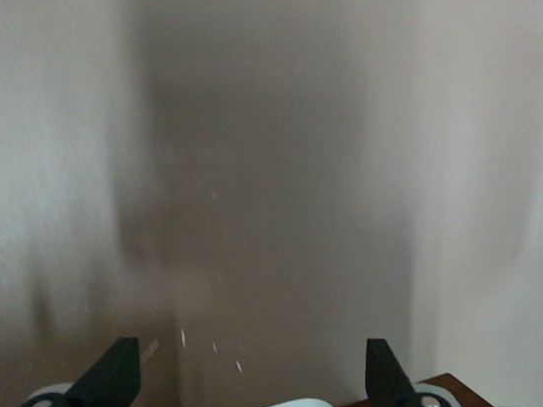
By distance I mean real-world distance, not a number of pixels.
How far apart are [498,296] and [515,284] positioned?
2.1 cm

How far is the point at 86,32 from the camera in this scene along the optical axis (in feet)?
0.704

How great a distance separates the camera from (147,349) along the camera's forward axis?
10.10 inches

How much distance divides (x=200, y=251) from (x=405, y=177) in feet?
0.537

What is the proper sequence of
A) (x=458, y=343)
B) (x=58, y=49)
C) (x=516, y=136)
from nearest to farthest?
(x=58, y=49) → (x=516, y=136) → (x=458, y=343)

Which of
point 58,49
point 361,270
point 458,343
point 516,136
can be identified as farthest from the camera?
point 458,343

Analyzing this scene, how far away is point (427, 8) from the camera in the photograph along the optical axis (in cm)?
27.4

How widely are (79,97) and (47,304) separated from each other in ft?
0.409

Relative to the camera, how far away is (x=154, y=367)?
0.260 m

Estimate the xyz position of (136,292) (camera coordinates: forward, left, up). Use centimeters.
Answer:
(24.8, 8.7, -5.7)

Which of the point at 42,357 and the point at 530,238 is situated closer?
the point at 42,357

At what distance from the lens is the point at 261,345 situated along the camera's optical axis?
28.2 cm

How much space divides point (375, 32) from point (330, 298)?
0.641ft

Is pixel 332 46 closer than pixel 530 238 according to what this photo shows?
Yes

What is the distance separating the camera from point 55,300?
0.234 m

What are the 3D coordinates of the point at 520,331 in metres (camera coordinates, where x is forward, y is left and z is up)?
(0.365, -0.243, -0.124)

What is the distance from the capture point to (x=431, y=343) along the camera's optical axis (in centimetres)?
33.3

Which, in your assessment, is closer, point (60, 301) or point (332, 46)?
point (60, 301)

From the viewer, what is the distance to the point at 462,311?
0.337 m

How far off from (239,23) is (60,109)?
11.7 cm

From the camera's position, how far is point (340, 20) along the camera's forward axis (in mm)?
257

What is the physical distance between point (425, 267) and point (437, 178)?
75 mm

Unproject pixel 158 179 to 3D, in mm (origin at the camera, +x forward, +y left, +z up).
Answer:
(240, 70, 15)
